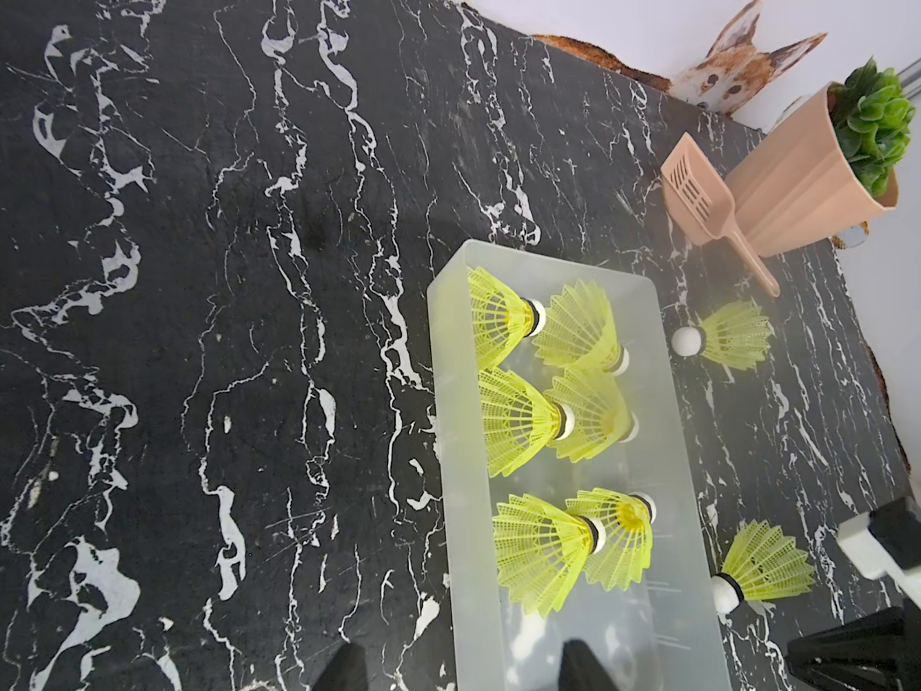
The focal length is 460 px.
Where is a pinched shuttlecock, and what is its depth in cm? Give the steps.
Position in the image: (547, 541)
Opposite edges: (522, 605), (556, 507)
Size in the image = √((556 - 522)² + (605 - 507)²) = 104 px
True size ≈ 6.2 cm
Depth = focal length · true size / size in the image = 460 · 6.2 / 104 = 27.4 cm
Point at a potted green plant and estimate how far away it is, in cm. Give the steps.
Position in the image: (814, 182)
Opposite edges: (794, 111), (860, 222)
Size in the image = √((860 - 794)² + (222 - 111)²) = 129 px
True size ≈ 12.5 cm
Depth = focal length · true size / size in the image = 460 · 12.5 / 129 = 44.6 cm
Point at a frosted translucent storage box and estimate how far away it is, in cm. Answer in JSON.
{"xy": [649, 627], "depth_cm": 34.8}
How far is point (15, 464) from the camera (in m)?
0.20
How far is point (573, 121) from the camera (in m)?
0.45
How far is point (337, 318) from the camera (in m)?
0.29
